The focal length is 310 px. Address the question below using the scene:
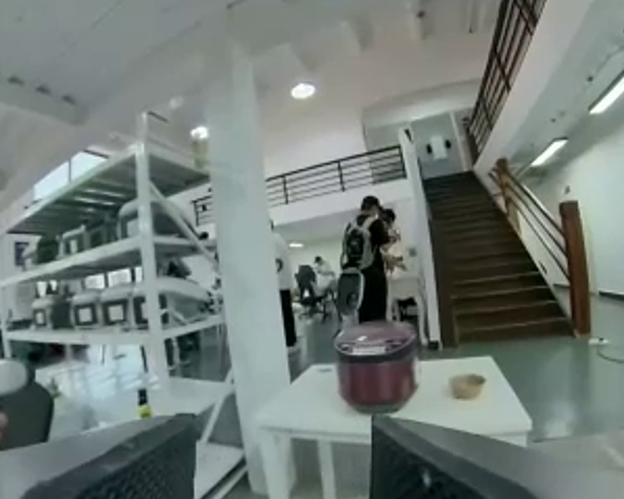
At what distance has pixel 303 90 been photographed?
6.88m

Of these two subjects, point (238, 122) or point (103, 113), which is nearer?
point (238, 122)

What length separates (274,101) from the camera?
8.27 m

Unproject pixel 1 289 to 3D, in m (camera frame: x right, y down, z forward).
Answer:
(-2.499, 0.293, 1.833)

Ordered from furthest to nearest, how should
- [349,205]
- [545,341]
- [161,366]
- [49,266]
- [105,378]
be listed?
[349,205] > [545,341] > [105,378] > [49,266] > [161,366]

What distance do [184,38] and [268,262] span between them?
162.6 cm

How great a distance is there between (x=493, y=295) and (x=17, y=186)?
5.79 meters

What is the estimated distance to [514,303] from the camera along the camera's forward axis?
3320 mm

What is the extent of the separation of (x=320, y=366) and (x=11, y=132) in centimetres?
349.5

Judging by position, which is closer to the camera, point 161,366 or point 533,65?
point 161,366

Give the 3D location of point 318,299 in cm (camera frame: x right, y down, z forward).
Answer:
(14.1, 103.7, 648.0)

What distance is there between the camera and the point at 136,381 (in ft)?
5.85

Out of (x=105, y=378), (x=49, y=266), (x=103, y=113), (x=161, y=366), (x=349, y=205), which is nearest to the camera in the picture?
(x=161, y=366)

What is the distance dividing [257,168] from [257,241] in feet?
1.42

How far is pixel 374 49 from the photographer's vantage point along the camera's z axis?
735.8 centimetres

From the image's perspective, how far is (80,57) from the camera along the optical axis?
1.71 m

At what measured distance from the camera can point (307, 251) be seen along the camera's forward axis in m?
8.34

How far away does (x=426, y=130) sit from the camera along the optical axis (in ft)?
25.44

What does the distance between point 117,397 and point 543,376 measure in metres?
2.84

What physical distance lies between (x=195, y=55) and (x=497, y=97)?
4594mm

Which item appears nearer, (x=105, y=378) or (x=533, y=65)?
(x=105, y=378)

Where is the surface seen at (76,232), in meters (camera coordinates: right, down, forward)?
(-1.451, -0.120, 1.637)

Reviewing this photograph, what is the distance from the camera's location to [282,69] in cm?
757.9
